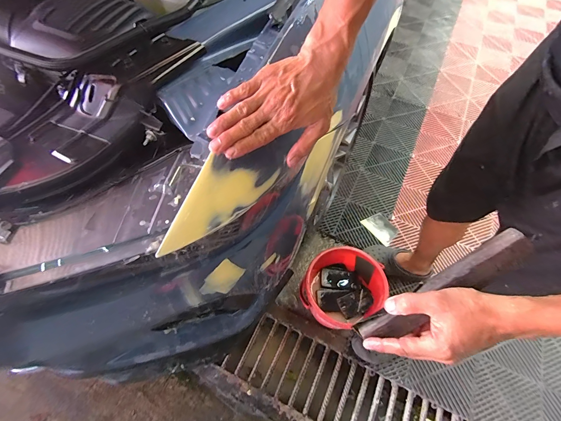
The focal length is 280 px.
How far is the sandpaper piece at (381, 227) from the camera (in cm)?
118.8
